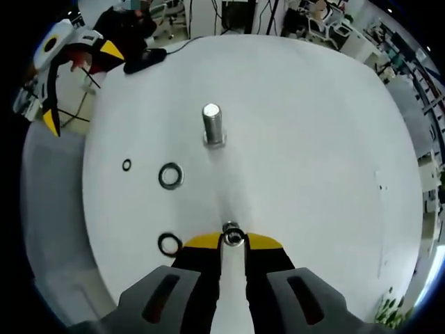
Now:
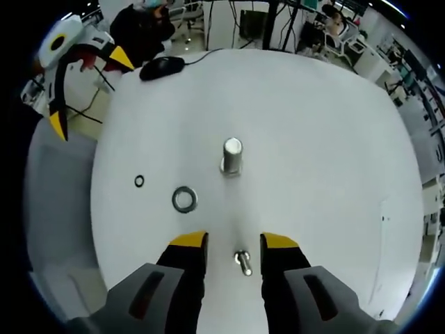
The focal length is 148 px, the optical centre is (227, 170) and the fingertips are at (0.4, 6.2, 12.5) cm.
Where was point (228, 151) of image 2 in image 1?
[206, 115]
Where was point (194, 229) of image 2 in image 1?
[183, 207]
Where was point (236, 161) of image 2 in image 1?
[217, 128]
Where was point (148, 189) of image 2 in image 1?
[136, 172]
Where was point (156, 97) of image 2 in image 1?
[140, 87]
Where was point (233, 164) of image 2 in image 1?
[216, 133]
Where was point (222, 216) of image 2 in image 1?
[209, 189]
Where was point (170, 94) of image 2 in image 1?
[154, 82]
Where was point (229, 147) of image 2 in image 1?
[208, 112]
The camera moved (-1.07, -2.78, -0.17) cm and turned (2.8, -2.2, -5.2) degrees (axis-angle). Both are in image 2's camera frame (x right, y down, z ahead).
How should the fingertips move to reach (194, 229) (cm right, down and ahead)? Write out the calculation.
Match in image 1: (183, 207)
Lens distortion: too large to triangulate
Depth by eye ≈ 17.2 cm
Right of the camera ≈ -4.1 cm
Down from the camera ≈ 7.5 cm
Offset = (right, down, depth) - fingertips = (-4.1, 7.5, 17.2) - (0.4, 6.2, 12.5) = (-4.5, 1.3, 4.7) cm
Between the fingers? no
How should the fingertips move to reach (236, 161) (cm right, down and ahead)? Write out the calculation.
Match in image 1: (217, 128)
Lens distortion: small
With the camera's turn undone = (217, 128) rotated by (-2.8, 2.2, 5.2) degrees = (226, 135)
Parallax in y = 135 - 161 = -26 px
Pixels from centre = 135 - 170 = -35 px
Depth = (focal length * move down - pixels from centre * move ahead) / parallax = (148 * (-2.78) - (-35) * (-0.17)) / (-26) = (-411.44 - 5.95) / (-26) = -417.39 / (-26) = 16.1 cm
Right of the camera = (x - centre x) * depth / focal length = (236 - 227) * 16.1 / 148 = 1.0 cm
Down from the camera = (y - centre y) * depth / focal length = (161 - 170) * 16.1 / 148 = -1.0 cm
Offset = (right, down, depth) - fingertips = (1.0, -1.0, 16.1) - (0.4, 6.2, 12.5) = (0.6, -7.2, 3.6) cm
Between the fingers? no
